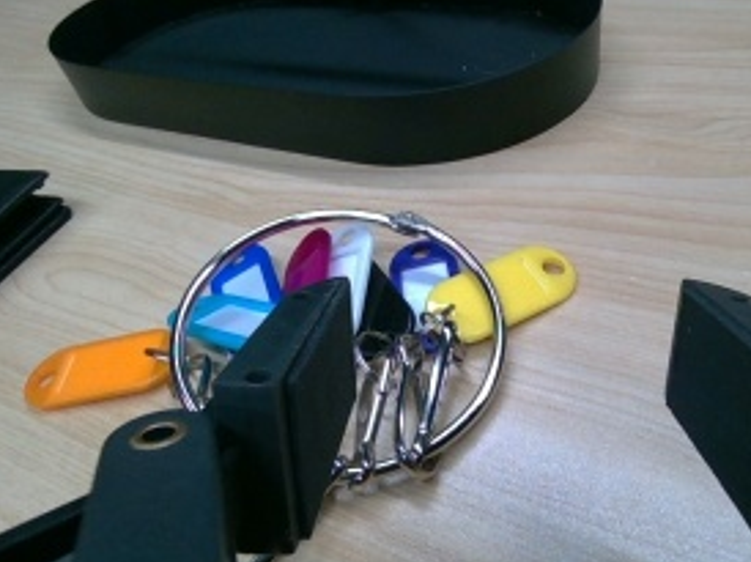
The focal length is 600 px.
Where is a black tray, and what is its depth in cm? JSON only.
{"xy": [363, 67], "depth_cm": 30.2}
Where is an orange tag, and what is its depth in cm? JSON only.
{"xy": [97, 371], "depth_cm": 17.1}
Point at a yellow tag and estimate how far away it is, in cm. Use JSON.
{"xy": [533, 272], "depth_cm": 17.6}
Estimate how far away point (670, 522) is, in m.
0.126
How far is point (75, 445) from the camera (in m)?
0.159
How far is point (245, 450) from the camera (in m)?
0.070
